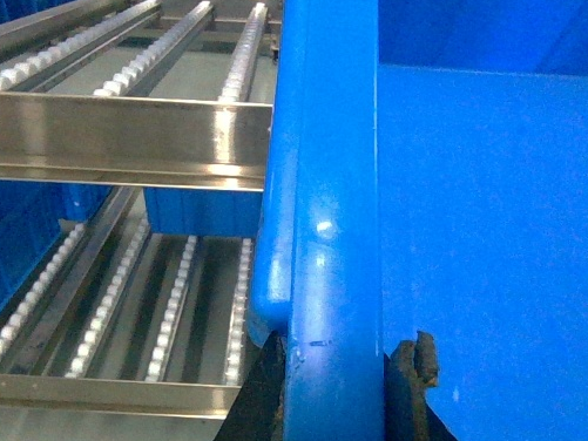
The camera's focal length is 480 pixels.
Prompt: Tell me the distance between the surface at (342, 333) and the surface at (548, 155). I need it in millimetres. Leave out the unit.
Response: 258

Prompt: What distance separates the surface at (326, 74) from the surface at (167, 313) (millimetres)? Leave out the unit.
Response: 1004

Prompt: What's the range from the camera to the surface at (167, 313) (millimetres)? Leave out the unit.
Response: 1033

Prompt: Distance of the surface at (481, 156) from the lens (millimetres)? Leave out the unit.
Response: 283

Prompt: closer one? the surface at (342, 333) / the surface at (148, 360)
Response: surface at (342, 333)

